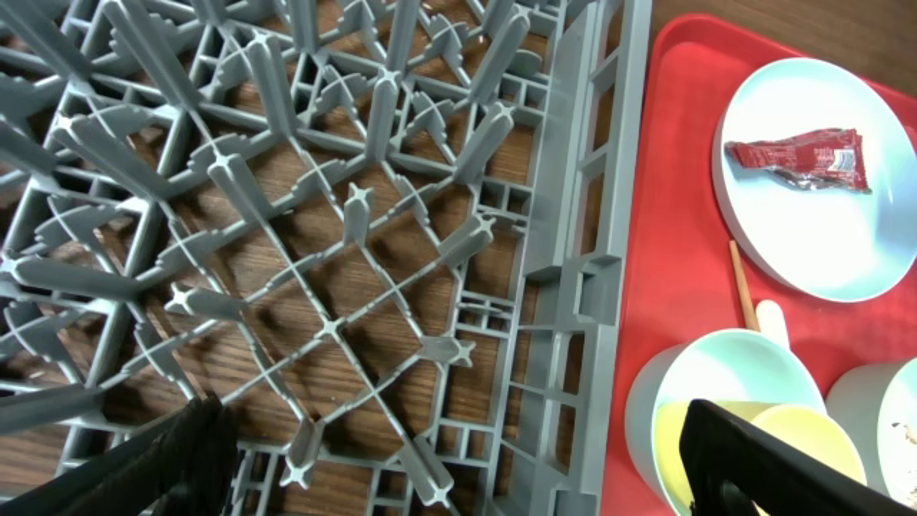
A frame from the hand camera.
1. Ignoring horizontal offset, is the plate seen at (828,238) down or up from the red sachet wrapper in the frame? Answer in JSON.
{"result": "down"}
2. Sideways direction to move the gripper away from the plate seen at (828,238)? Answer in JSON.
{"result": "left"}
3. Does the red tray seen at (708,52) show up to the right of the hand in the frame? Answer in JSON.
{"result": true}
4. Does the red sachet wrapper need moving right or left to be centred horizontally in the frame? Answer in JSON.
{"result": "left"}
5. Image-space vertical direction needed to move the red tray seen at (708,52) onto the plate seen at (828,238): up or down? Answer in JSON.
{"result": "down"}
